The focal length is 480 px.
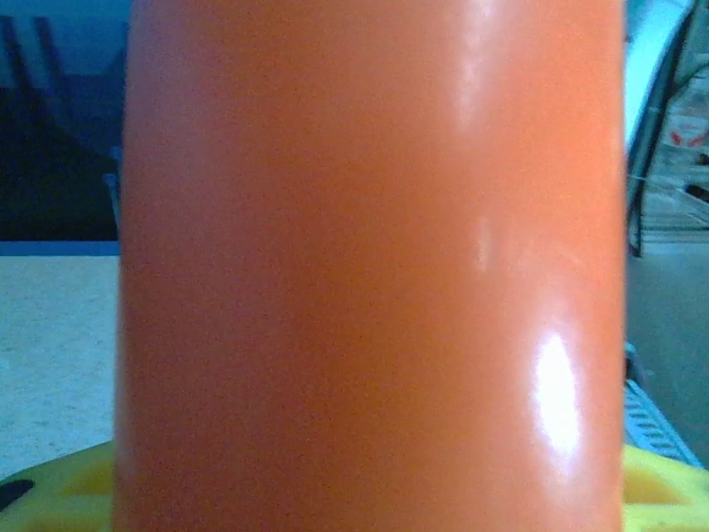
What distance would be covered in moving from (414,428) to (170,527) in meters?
0.026

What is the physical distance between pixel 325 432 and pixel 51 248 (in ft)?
2.647

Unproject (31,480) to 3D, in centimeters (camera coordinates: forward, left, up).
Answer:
(6.2, 4.2, -2.8)

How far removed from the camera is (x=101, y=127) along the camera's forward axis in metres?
0.643

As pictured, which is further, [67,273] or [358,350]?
[67,273]

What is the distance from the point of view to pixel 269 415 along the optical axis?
0.046 metres

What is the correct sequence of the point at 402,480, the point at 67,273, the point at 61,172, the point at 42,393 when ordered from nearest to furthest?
the point at 402,480 → the point at 42,393 → the point at 67,273 → the point at 61,172

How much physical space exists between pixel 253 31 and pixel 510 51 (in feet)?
0.086

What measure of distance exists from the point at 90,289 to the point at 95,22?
331 mm

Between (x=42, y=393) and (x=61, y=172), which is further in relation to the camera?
(x=61, y=172)

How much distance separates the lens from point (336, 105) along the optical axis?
4.6 centimetres

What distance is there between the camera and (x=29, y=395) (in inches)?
16.67

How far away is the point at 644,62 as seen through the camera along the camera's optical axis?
32.3 cm

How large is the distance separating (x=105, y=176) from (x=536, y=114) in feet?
2.420

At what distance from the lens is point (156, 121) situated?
51mm

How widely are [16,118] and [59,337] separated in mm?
334

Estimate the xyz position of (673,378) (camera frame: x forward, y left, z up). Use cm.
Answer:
(46.5, -31.7, -11.2)

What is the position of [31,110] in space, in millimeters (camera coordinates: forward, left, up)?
(628, 430, 207)

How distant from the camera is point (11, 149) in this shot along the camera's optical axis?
2.136 feet

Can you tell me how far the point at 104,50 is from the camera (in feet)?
1.966

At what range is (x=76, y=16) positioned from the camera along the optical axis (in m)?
0.580

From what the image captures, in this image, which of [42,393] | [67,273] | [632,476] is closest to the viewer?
[632,476]

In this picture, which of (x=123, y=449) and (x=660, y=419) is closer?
(x=123, y=449)
